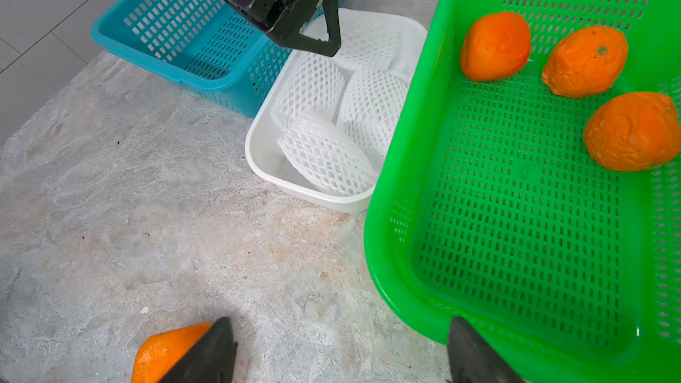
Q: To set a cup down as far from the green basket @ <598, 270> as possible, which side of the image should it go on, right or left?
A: left
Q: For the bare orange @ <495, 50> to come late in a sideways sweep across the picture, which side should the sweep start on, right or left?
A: left
